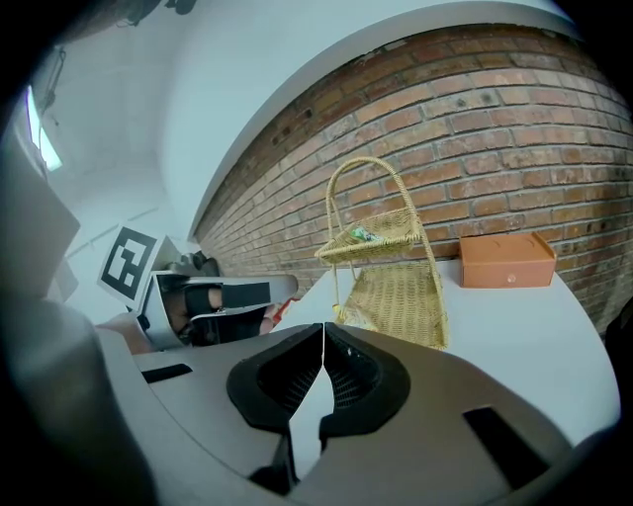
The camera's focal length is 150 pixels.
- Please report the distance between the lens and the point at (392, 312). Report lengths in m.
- about 0.310 m
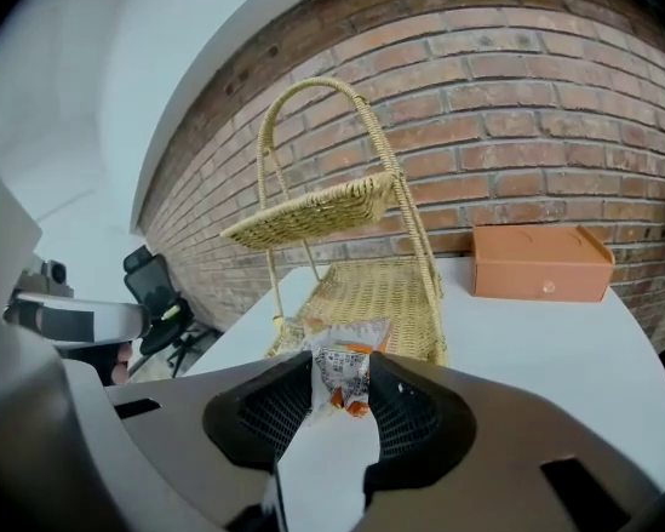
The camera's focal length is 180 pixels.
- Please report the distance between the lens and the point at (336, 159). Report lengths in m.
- about 0.392 m
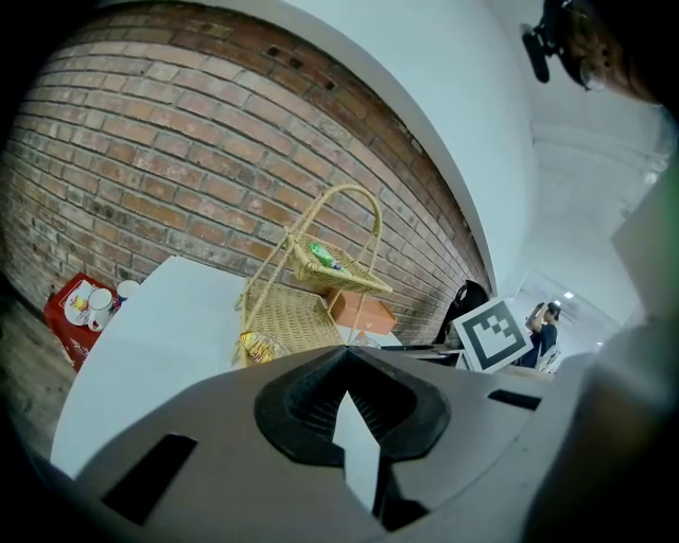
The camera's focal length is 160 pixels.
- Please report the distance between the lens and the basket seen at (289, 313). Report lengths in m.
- about 0.387 m
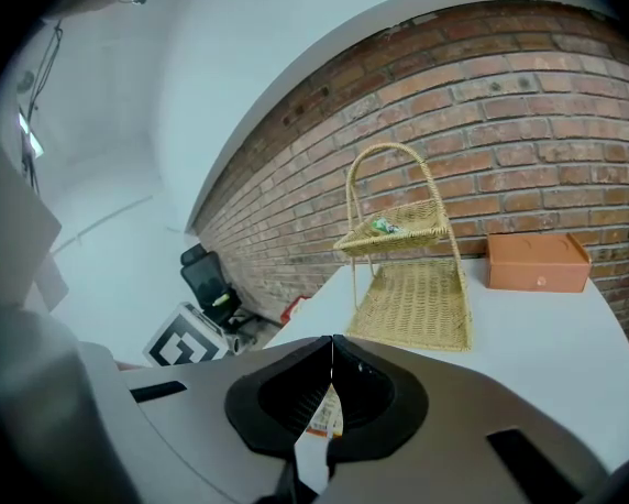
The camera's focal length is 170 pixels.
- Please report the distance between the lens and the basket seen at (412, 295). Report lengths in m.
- about 0.345 m
